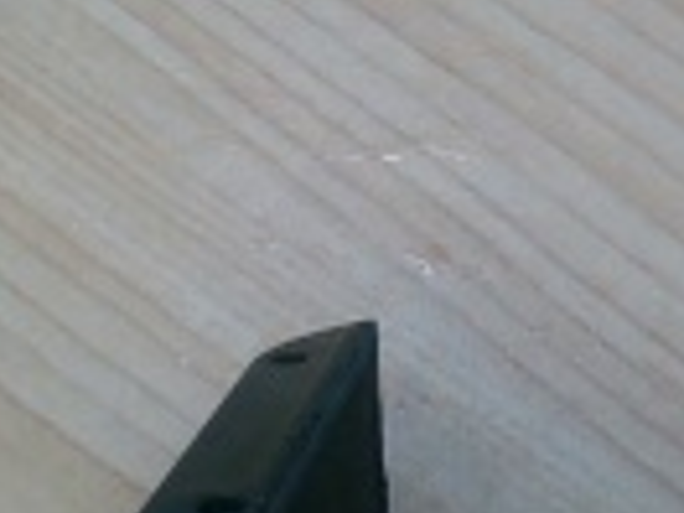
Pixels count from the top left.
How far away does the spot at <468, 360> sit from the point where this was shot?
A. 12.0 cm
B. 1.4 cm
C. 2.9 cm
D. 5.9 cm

A

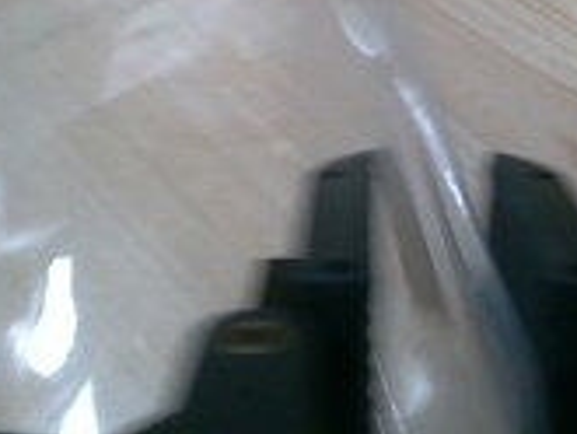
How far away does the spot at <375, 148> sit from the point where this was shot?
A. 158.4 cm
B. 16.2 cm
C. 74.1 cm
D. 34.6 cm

B

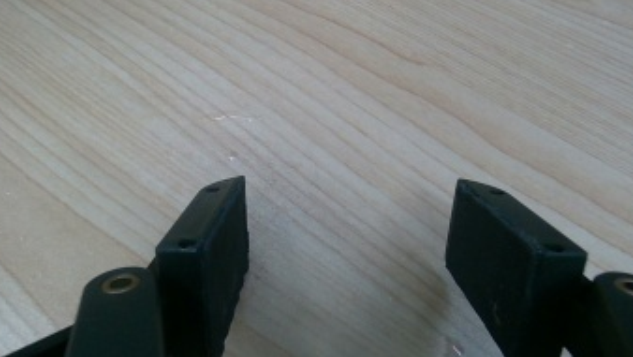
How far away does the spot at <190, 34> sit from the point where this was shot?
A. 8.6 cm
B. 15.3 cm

B

